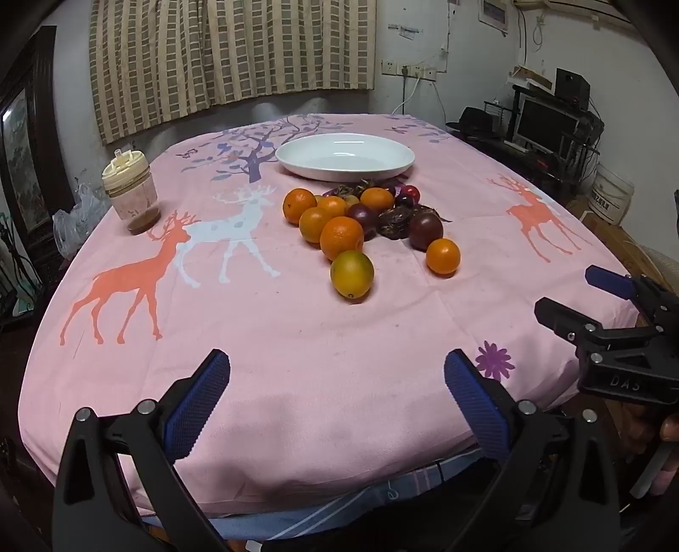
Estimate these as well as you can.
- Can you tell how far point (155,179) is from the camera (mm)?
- roughly 470 mm
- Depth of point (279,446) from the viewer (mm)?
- roughly 132 mm
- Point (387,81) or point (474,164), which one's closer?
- point (474,164)
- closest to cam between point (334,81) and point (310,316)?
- point (310,316)
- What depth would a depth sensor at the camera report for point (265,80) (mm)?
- roughly 937 mm
